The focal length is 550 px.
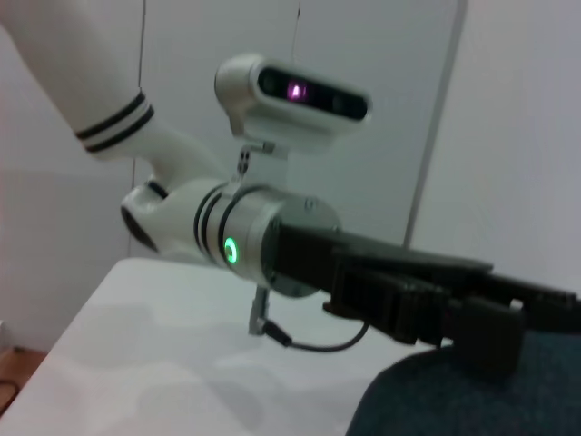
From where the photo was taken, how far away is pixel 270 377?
0.52m

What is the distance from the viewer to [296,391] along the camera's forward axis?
1.669 ft

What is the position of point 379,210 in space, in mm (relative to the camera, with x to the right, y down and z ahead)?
(217, -27, 1440)

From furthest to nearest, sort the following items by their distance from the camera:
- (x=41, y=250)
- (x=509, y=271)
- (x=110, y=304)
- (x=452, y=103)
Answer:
(x=41, y=250) > (x=452, y=103) > (x=509, y=271) > (x=110, y=304)

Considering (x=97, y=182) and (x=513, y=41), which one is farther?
(x=97, y=182)

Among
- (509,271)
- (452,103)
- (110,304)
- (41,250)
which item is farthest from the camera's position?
(41,250)

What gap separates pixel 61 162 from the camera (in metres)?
1.49

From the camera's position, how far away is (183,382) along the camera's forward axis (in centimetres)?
48.9

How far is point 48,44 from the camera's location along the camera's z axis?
0.36 metres

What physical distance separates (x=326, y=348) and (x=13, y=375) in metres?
1.47

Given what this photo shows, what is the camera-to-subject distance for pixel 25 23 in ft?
1.17

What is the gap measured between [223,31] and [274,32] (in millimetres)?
121

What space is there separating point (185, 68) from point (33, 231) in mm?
653

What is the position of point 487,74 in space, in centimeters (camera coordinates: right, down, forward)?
(38.1, -29.3, 110.7)

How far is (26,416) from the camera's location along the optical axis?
41.2 centimetres

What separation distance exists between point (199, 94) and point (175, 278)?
771 mm

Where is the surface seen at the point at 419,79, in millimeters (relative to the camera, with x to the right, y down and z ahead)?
(302, -345, 1349)

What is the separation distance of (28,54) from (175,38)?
1.01m

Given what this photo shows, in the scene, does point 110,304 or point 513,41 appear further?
point 513,41

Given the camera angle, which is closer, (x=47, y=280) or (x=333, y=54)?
(x=333, y=54)

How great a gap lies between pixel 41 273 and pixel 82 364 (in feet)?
4.04

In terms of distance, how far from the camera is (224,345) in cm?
56.2

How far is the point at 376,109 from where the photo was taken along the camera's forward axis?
4.494 ft
